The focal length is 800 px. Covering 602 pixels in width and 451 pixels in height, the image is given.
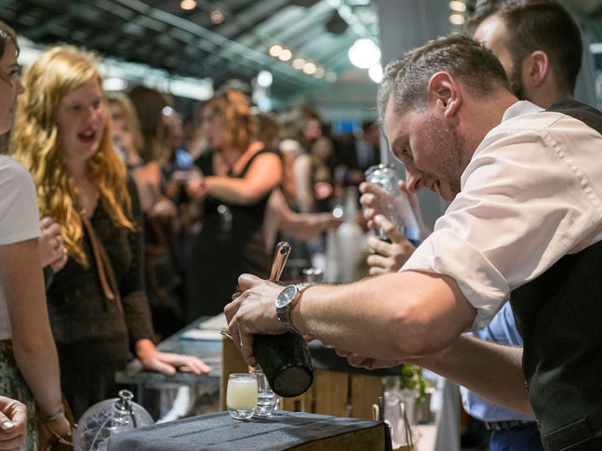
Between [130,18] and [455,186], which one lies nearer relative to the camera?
[455,186]

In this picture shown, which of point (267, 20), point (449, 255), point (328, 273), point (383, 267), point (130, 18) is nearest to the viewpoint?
point (449, 255)

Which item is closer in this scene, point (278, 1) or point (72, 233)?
point (72, 233)

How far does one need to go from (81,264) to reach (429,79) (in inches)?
55.4

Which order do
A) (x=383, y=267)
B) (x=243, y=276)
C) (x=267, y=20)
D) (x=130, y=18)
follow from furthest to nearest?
(x=267, y=20)
(x=130, y=18)
(x=383, y=267)
(x=243, y=276)

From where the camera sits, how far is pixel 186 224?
6.20 meters

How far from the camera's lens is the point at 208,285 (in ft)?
15.7

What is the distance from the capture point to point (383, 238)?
225 centimetres

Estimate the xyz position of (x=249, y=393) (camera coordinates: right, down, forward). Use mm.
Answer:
(-96, 316, 1502)

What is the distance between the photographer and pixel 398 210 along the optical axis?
91.0 inches

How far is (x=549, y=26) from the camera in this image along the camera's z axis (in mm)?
2398

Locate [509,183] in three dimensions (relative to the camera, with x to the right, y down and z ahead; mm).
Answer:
(324, -65, 1253)

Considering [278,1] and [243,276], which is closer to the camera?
[243,276]

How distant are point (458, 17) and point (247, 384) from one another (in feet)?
32.8

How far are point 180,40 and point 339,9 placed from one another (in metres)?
4.37

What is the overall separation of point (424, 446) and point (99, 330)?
1.07 m

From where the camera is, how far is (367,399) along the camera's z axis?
2166 millimetres

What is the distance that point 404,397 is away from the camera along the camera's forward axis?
2481mm

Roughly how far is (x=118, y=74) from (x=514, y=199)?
1107 centimetres

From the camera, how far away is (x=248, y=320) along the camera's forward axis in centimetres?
145

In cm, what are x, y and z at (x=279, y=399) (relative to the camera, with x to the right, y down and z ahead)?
(-5, 42, 193)

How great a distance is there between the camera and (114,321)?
2.61m

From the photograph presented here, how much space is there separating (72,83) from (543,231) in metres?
1.79
